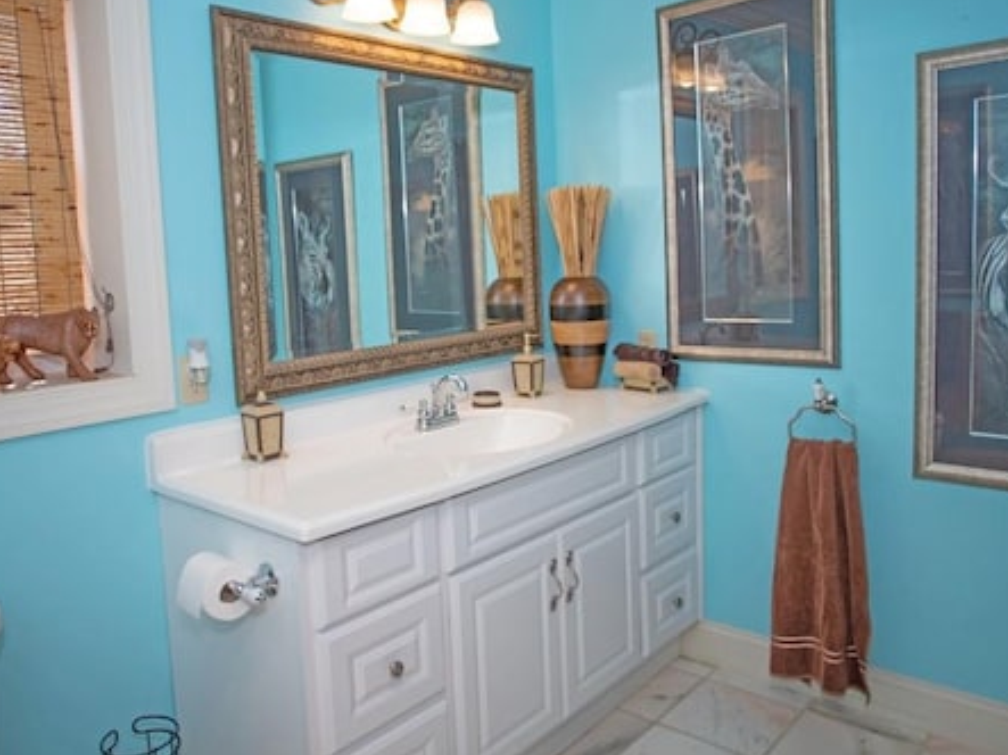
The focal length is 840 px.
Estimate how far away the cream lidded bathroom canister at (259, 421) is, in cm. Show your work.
Endpoints: (262, 390), (263, 462)
True span ≈ 16.4 cm
Span in the image = √((263 - 262)² + (462 - 390)²) = 72 px
Depth = focal length × true span / span in the image = 840 × 16.4 / 72 = 191.3 cm
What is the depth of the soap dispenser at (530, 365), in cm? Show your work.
Endpoints: (528, 332), (528, 398)
True span ≈ 20.0 cm
Span in the image = 398 - 332 = 66 px
Depth = focal length × true span / span in the image = 840 × 20.0 / 66 = 254.5 cm
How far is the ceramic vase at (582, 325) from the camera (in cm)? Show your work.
Endpoints: (579, 275), (579, 389)
True span ≈ 35.5 cm
Span in the image = 389 - 275 = 114 px
Depth = focal length × true span / span in the image = 840 × 35.5 / 114 = 261.6 cm
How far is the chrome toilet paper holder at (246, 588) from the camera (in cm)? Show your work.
Endpoints: (220, 600), (275, 571)
True span ≈ 11.4 cm
Span in the image = √((275 - 220)² + (600 - 571)²) = 62 px
Depth = focal length × true span / span in the image = 840 × 11.4 / 62 = 154.5 cm
